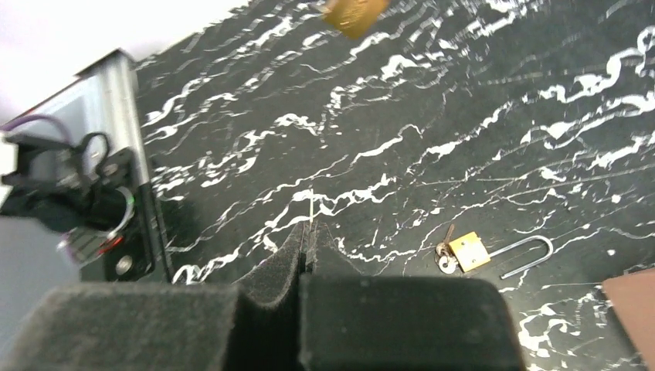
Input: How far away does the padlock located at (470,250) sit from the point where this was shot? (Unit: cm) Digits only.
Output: 30.5
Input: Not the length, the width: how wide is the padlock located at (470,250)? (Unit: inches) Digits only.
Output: 1.1
